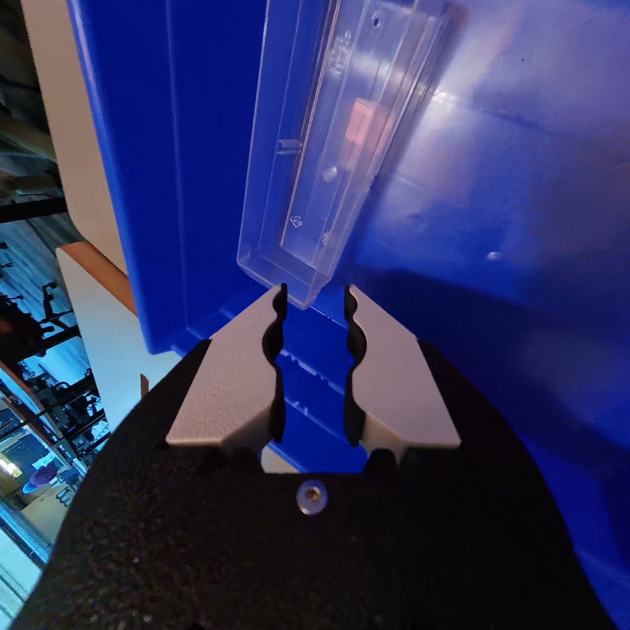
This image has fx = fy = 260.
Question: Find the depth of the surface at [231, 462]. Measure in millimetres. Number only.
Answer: 64

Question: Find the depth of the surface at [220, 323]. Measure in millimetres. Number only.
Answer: 183

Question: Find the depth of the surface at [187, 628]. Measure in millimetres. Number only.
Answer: 37

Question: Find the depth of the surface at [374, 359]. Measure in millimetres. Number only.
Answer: 87

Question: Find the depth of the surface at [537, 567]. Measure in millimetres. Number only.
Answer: 45

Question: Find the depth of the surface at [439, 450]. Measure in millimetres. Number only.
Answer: 62

